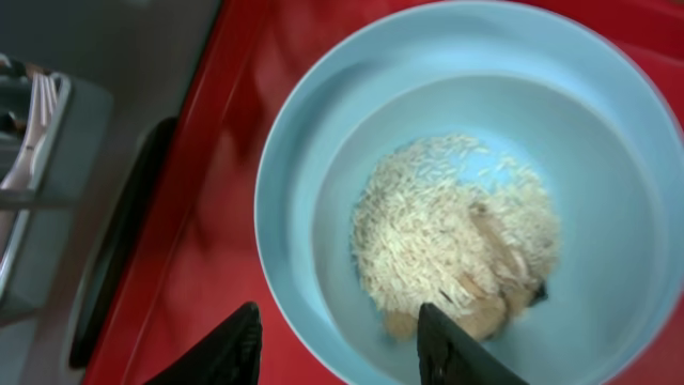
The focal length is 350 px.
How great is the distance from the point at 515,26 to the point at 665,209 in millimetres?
95

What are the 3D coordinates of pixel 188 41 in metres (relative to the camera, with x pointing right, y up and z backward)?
(-0.072, 0.072, -0.166)

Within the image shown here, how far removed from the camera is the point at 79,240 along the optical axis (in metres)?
0.159

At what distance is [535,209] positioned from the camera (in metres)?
0.161

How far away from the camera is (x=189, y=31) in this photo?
0.163 m

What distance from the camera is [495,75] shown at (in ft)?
0.507

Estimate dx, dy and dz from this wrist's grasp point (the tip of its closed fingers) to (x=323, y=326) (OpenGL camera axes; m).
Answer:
(-0.008, -0.034, -0.082)

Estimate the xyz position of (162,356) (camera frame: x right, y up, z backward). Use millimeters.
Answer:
(-103, -97, -201)

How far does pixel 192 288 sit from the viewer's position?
0.198m

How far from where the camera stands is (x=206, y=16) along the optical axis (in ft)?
0.555

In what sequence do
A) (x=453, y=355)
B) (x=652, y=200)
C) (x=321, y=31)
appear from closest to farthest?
(x=453, y=355), (x=652, y=200), (x=321, y=31)

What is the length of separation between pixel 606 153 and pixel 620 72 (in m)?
0.033

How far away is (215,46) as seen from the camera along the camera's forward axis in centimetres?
17.7

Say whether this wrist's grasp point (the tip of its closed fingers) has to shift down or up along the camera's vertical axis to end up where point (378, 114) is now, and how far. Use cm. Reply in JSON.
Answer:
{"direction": "up", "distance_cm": 7.3}

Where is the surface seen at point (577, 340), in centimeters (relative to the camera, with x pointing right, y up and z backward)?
(10.3, -6.4, -14.8)

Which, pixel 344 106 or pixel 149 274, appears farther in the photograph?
pixel 149 274

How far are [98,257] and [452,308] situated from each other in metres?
0.174

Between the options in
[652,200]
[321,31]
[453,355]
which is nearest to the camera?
[453,355]

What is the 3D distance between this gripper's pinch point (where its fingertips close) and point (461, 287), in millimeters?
82

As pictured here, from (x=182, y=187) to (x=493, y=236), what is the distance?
0.537 feet

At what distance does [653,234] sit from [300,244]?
0.154 m

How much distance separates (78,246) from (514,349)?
8.14 inches

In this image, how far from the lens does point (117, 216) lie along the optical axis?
17.3cm

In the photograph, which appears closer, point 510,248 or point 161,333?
point 510,248

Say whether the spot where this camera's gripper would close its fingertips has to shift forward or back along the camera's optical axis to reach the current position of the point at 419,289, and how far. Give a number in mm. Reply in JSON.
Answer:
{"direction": "forward", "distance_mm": 64}

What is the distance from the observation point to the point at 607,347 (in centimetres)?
14.2

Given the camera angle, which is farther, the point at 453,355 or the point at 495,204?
the point at 495,204
